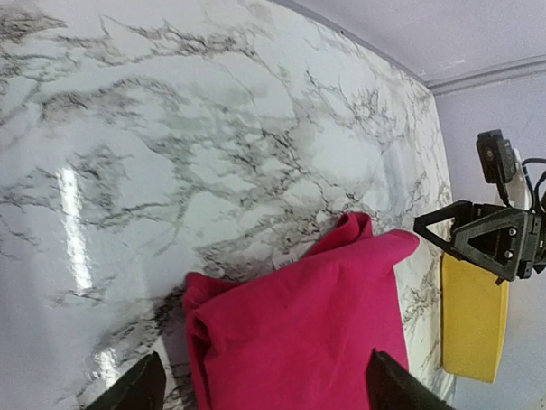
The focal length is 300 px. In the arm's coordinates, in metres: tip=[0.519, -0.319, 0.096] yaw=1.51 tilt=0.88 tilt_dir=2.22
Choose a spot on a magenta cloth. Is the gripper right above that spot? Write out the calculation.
Magenta cloth: pixel (282, 342)
Where the gripper would land: (194, 338)
Offset right in the picture ≈ 0.056 m
Offset up in the picture ≈ -0.015 m
Picture right, in the arm's axes = (cos(yaw), sin(yaw)) = (cos(1.51), sin(1.51)) = (0.061, 0.998)
Picture up, in the arm's axes = (-sin(yaw), cos(yaw)) = (-0.998, 0.061)
Move = offset right * picture right + offset up * picture up = 0.056 * (0.061, 0.998) + (-0.015) * (-0.998, 0.061) = (0.018, 0.055) m
Goal = tip + move = (0.519, -0.319) + (0.018, 0.055) = (0.537, -0.264) m
Distance to move = sqrt(0.018^2 + 0.055^2) = 0.058 m
Lined up (within 0.02 m)? 0.058 >= 0.02, so no
